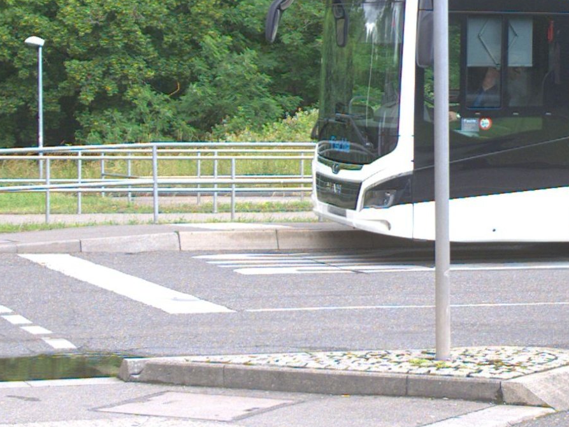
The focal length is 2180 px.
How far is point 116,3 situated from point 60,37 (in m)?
1.89

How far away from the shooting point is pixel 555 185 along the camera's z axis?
1988 centimetres

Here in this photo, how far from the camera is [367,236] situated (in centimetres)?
2203

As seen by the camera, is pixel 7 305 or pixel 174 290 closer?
pixel 7 305

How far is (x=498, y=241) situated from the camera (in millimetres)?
19786

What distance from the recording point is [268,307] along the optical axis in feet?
52.8

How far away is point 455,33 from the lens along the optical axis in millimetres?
19311

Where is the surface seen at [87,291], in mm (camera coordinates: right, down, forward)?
(-1555, 610, 17284)

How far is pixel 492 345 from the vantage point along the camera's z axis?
1374 cm

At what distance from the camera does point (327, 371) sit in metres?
11.3

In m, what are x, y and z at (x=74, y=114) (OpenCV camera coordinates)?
(-6.19, -2.89, 64.36)

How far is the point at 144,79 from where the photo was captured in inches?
2395

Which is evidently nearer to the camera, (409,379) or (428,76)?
(409,379)

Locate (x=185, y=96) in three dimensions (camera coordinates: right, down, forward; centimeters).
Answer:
(-276, -322, 6059)

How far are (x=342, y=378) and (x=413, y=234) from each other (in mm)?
8642

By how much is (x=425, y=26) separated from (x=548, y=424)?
9.37m

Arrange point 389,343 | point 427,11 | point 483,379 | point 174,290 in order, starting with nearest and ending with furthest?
point 483,379
point 389,343
point 174,290
point 427,11

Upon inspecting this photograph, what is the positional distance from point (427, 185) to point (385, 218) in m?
0.58

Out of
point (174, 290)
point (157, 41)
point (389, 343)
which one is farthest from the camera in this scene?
point (157, 41)

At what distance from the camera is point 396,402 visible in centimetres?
1096

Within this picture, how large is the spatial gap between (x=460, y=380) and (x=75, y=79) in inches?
2138

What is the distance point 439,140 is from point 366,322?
492 centimetres
